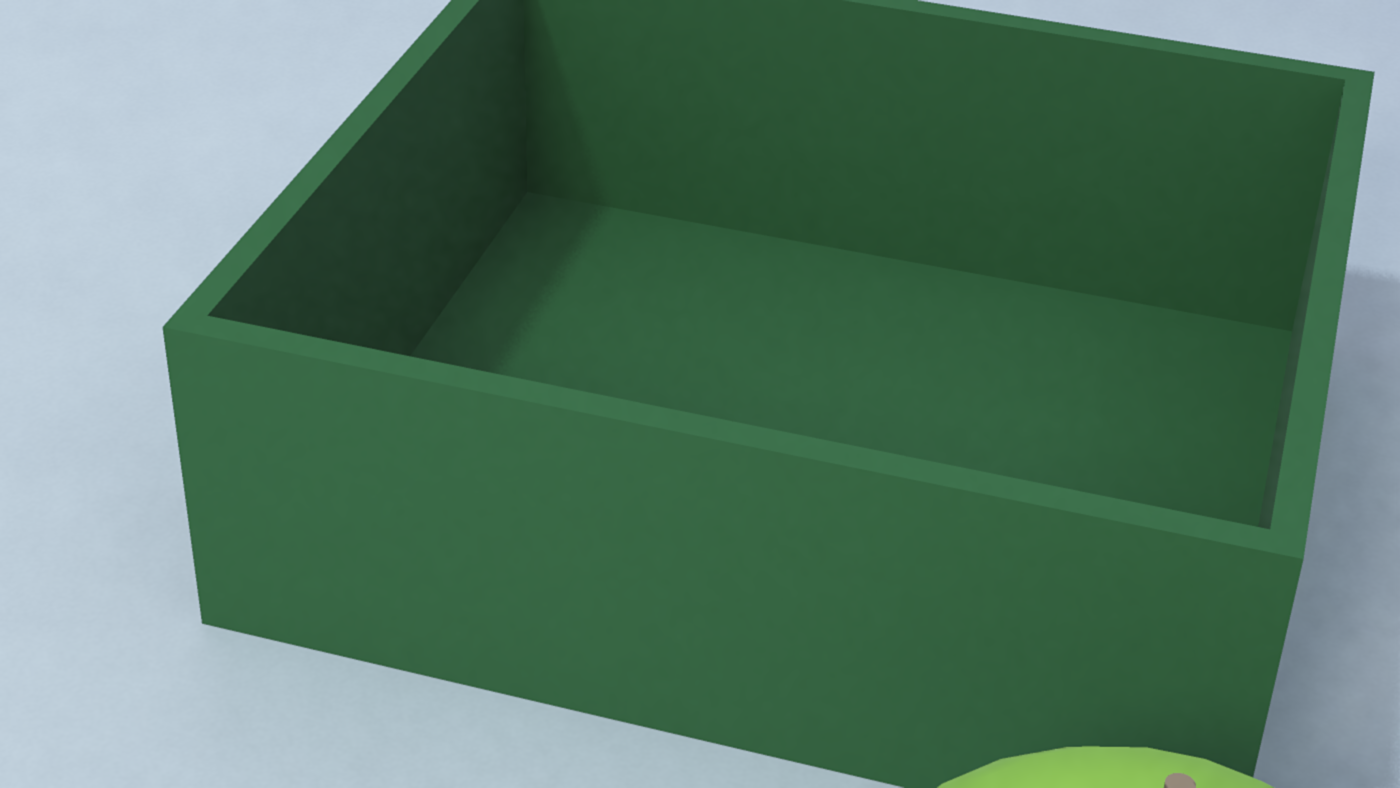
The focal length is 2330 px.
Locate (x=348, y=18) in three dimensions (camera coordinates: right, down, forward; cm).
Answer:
(-6.6, -7.1, 44.0)

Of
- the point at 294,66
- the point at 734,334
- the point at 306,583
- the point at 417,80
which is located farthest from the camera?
the point at 294,66

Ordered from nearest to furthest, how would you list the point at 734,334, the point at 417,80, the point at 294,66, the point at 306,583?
the point at 306,583 < the point at 417,80 < the point at 734,334 < the point at 294,66

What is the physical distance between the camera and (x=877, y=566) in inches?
10.33

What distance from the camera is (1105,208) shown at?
355 mm

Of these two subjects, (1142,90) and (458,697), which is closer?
(458,697)

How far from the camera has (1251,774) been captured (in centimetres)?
26.3

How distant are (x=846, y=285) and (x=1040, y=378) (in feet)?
0.120

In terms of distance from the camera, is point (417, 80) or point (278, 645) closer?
point (278, 645)

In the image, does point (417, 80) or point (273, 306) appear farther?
point (417, 80)

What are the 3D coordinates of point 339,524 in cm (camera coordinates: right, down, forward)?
(-4.4, 1.6, 28.4)

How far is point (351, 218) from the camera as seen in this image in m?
0.314

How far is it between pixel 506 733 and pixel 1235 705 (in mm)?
88

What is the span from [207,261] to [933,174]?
116 mm

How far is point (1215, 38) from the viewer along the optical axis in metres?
0.443

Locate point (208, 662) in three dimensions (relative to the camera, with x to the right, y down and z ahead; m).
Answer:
(-0.062, 0.034, 0.296)

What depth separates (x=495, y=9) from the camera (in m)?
0.353

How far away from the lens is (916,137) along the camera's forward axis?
0.357 metres

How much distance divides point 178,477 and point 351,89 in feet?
0.373

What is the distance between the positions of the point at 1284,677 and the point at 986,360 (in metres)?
0.073

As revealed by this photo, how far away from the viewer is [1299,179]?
34.2cm

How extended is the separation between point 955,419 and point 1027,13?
139mm

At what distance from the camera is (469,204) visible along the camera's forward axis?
0.358 meters
